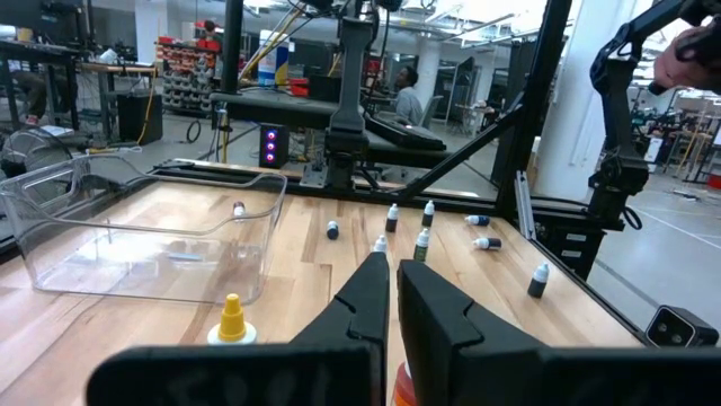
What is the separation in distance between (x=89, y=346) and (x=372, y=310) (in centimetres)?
31.3

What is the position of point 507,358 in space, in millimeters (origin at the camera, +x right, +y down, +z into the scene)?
(18, 19, 44)

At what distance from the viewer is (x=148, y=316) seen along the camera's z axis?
31.5 cm

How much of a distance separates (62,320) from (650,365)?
0.39 meters

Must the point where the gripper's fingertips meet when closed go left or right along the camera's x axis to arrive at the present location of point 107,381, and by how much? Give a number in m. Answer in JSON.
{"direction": "left", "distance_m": 0.035}

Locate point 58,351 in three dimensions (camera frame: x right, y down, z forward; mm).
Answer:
(-231, 109, 272)

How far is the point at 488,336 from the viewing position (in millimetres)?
61

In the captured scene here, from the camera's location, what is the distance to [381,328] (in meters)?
0.06

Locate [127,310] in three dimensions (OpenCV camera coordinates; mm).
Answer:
(-207, 92, 318)

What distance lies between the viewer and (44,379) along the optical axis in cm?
25.1

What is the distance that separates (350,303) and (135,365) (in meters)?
0.04

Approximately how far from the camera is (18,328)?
285mm

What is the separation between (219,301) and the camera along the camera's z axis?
35.3 centimetres

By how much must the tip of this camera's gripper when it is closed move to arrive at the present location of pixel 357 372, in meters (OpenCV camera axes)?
(-0.011, -0.003, -0.074)

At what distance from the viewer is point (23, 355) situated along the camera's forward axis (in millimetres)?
265

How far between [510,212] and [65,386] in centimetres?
68.8

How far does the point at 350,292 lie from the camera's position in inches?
3.08

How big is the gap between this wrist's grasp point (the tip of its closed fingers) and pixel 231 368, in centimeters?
7.8

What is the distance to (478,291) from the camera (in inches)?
16.81

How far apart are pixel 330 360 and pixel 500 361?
0.02 meters
